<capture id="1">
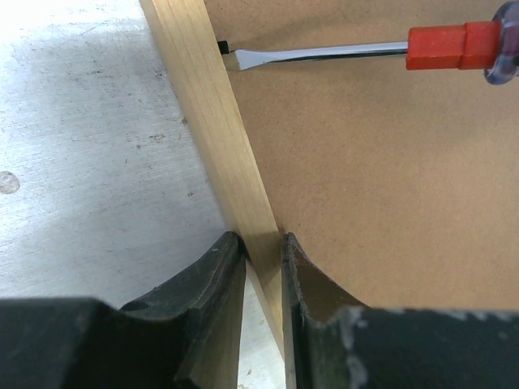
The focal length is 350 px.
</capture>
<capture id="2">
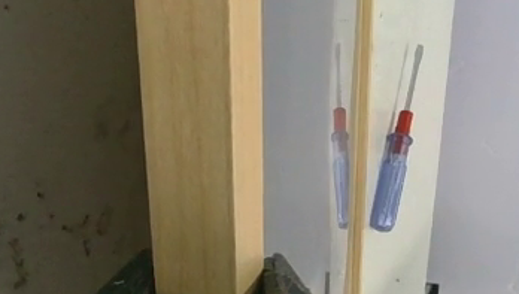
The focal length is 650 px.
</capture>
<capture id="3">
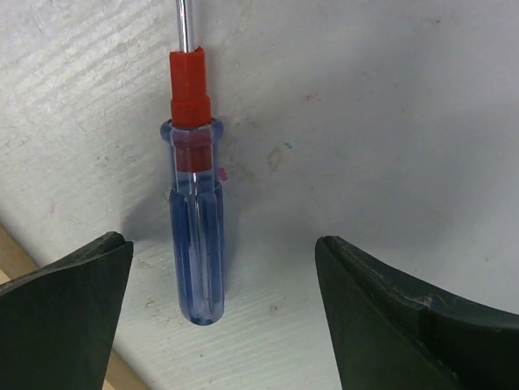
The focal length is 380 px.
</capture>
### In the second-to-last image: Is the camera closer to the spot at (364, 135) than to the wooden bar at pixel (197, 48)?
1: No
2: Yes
1

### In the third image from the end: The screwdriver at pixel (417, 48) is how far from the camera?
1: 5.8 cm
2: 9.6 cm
2

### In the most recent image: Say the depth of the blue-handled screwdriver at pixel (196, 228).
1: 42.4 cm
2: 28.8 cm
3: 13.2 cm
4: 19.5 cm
3

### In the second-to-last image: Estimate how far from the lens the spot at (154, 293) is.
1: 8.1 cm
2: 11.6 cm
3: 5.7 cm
2

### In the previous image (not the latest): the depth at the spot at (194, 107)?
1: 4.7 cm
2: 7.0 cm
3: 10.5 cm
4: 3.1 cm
3

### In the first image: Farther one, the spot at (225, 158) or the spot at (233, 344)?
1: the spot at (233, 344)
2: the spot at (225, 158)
2

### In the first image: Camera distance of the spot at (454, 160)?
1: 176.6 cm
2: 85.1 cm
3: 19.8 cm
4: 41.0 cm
3

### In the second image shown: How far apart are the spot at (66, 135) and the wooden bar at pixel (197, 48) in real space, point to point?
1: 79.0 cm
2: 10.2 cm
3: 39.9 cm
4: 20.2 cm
2

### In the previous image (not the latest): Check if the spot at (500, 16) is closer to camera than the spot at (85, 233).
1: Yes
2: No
2

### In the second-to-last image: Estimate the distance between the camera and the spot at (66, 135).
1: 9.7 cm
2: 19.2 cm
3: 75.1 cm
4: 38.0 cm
2

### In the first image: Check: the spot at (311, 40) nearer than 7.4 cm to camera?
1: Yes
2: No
2

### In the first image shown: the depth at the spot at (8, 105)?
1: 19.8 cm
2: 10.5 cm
2

